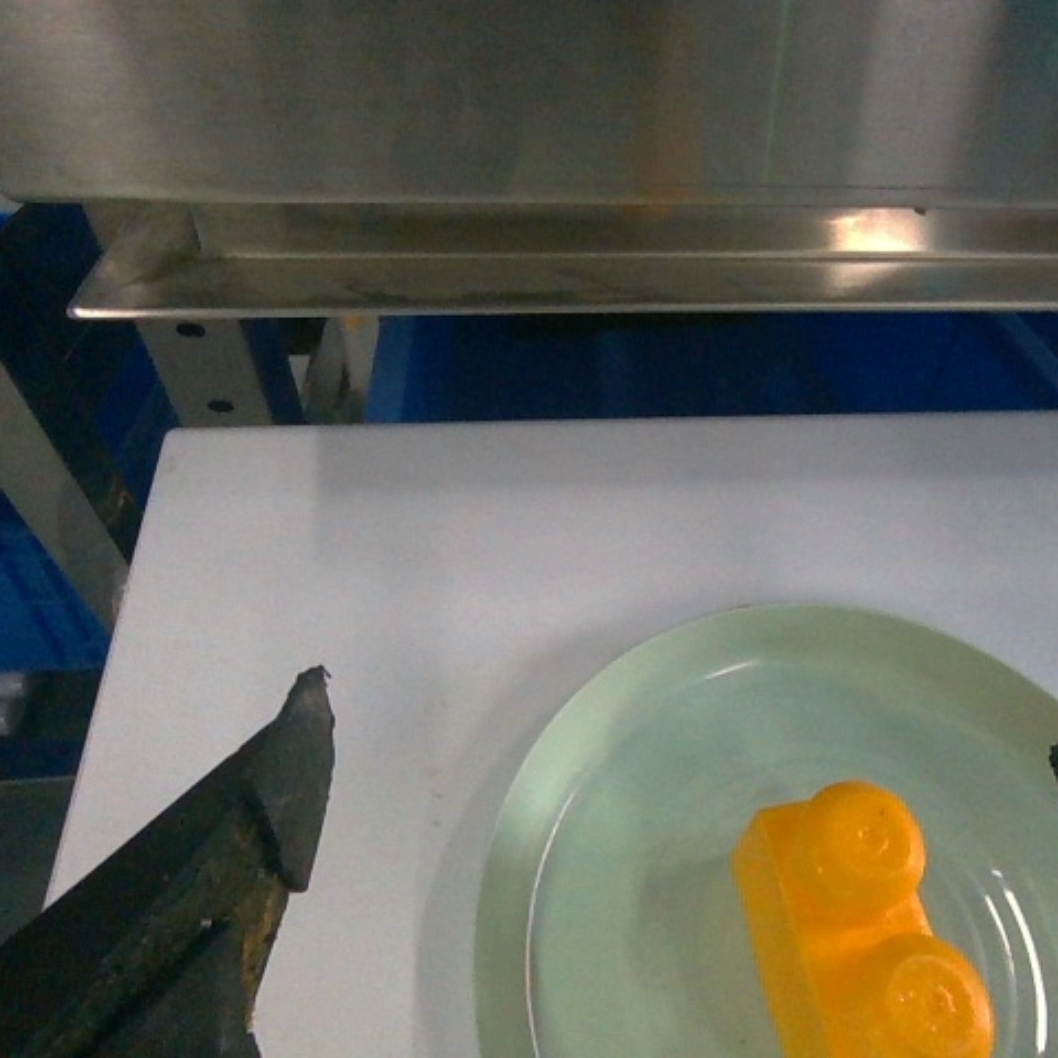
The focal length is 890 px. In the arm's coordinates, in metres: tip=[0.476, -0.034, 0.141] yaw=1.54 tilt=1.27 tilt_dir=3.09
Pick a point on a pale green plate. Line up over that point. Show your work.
Pale green plate: at (613, 838)
Going straight down, the gripper lands at: (618, 1048)
Gap right in the image ≈ 0.000 m
Gap up in the image ≈ 0.048 m
Image right, in the arm's axes = (cos(yaw), sin(yaw)) = (cos(1.54), sin(1.54)) = (0.031, 1.000)
Image up, in the arm's axes = (-sin(yaw), cos(yaw)) = (-1.000, 0.031)
Move = gap right × image right + gap up × image up = 0.000 × (0.031, 1.000) + 0.048 × (-1.000, 0.031) = (-0.048, 0.001) m
New position = tip + move = (0.476, -0.034) + (-0.048, 0.001) = (0.428, -0.033) m
Length of the move = √((-0.048)² + 0.001²) = 0.048 m
Lined up already (within 0.02 m)? 0.048 ≥ 0.02, so no
